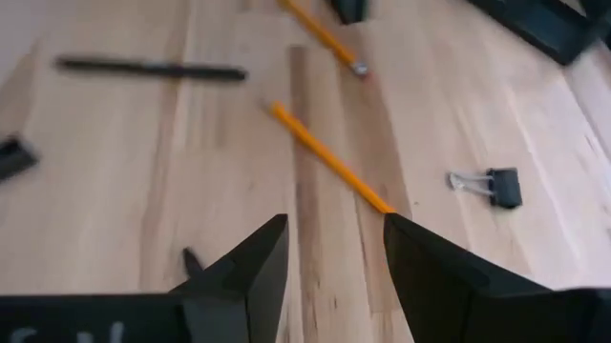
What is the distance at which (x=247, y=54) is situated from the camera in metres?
0.27

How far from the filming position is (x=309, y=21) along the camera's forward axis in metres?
0.30

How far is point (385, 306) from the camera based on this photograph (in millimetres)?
198

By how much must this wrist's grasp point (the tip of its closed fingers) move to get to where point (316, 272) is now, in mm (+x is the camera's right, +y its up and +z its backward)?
(-7, -46, -90)

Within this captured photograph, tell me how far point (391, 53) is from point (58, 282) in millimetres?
313

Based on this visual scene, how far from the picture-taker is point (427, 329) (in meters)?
0.08

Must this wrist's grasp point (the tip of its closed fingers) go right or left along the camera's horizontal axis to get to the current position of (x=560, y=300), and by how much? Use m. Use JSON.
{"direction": "right", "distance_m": 0.022}

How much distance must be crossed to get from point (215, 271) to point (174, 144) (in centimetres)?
17.7

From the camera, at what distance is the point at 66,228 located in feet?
0.60

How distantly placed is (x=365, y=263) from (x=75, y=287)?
0.564 feet

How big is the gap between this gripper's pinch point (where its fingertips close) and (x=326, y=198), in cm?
11.4

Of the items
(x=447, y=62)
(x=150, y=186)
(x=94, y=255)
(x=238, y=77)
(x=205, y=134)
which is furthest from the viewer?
(x=447, y=62)

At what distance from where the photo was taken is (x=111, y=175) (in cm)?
20.2

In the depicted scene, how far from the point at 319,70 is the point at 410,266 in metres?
0.23

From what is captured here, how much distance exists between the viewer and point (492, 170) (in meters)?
0.26

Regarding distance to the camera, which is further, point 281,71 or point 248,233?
point 281,71

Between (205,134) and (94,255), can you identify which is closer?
(94,255)

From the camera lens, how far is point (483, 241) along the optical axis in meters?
0.23

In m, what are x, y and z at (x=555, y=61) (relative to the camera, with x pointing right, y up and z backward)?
(0.280, 0.126, -0.351)

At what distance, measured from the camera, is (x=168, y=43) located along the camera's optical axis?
25.7cm

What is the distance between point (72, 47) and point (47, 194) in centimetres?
12.3

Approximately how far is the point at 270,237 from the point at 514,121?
0.994 ft

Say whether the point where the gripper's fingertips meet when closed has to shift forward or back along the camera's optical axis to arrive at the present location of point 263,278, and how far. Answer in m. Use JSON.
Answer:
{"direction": "back", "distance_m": 0.040}

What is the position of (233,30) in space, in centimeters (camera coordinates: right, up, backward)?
(-7.0, 12.8, -27.8)

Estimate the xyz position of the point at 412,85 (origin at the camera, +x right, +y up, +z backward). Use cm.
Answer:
(9.6, 8.1, -29.0)

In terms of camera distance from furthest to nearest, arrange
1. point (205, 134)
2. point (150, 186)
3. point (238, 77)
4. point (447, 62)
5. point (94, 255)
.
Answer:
point (447, 62) > point (238, 77) > point (205, 134) > point (150, 186) > point (94, 255)

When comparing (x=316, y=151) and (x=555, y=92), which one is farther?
(x=555, y=92)
